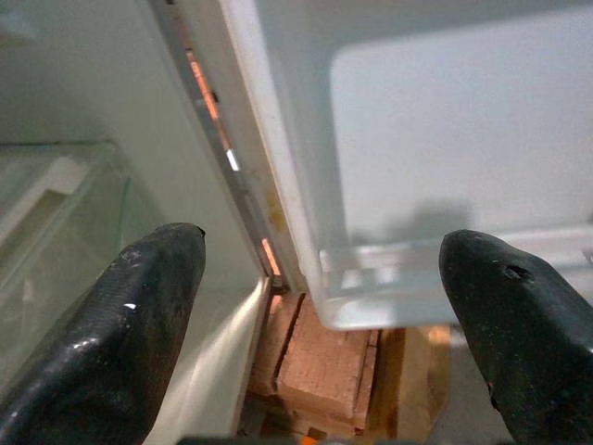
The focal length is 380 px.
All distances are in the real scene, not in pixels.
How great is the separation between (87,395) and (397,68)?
0.876 ft

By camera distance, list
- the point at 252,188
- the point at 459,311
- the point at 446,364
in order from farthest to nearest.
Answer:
1. the point at 446,364
2. the point at 252,188
3. the point at 459,311

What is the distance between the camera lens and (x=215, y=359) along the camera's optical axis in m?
0.428

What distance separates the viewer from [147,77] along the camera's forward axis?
0.902 ft

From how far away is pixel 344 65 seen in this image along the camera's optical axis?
0.264 m

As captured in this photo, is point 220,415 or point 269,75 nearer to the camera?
point 269,75

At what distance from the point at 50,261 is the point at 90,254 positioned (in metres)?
0.039

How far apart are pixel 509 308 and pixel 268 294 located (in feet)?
1.420

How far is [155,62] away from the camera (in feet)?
0.871

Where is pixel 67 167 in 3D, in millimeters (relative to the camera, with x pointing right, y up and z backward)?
(-187, 45, -300)

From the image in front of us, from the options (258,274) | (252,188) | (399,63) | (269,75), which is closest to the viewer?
(269,75)

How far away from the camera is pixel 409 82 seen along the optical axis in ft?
0.890

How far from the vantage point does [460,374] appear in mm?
631

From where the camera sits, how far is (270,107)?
19.3cm

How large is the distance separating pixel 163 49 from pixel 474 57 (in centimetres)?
21.4

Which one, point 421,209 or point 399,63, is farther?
point 421,209

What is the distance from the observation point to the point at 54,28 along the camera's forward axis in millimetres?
254

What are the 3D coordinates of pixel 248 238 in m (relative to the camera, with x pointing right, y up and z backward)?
(-0.055, -0.017, -0.410)

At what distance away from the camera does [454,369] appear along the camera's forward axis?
636 millimetres

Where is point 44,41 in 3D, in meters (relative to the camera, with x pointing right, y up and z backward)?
(-0.179, 0.128, -0.261)

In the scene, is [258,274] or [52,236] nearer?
[52,236]

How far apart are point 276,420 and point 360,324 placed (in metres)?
0.322

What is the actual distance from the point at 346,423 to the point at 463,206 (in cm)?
35.9
